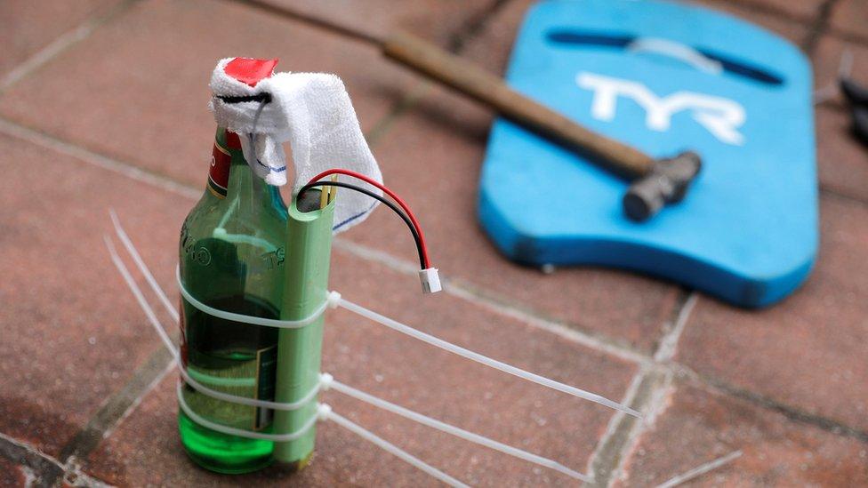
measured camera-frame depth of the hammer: 51.1 inches
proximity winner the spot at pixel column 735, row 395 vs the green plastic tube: The green plastic tube
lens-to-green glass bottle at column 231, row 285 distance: 36.0 inches
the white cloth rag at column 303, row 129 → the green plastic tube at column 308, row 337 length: 5.9 inches
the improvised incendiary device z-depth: 35.5 inches
